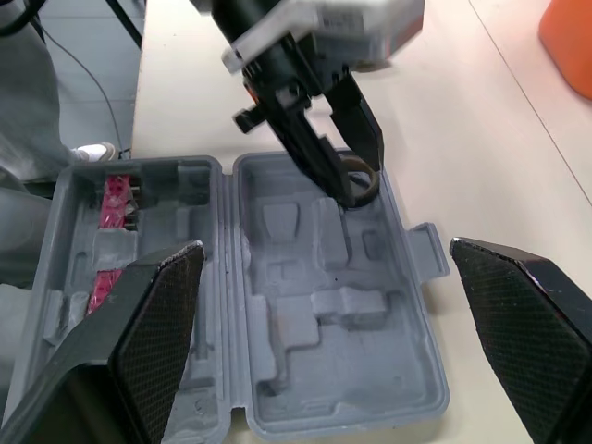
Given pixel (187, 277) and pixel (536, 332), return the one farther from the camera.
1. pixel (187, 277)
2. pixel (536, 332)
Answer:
1
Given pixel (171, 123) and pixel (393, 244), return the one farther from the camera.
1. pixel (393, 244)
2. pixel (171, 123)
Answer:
2
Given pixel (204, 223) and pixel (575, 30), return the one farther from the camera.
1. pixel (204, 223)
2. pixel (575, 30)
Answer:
2
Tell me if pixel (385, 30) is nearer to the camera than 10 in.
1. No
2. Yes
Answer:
2
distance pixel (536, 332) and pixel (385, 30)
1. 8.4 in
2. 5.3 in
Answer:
2
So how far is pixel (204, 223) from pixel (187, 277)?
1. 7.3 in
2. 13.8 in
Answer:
1
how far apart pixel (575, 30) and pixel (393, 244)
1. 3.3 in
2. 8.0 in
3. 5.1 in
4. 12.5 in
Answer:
4
